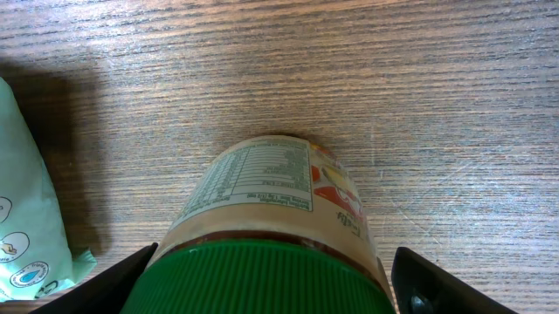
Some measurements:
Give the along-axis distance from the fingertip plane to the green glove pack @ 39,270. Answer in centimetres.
The green glove pack @ 39,270 lies ahead of the gripper tips, along the gripper axis, by 1.6cm.

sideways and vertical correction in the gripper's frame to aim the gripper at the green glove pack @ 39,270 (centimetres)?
To line the gripper up with the green glove pack @ 39,270 in its own frame, it should move 10.1cm to the left and 2.4cm down.

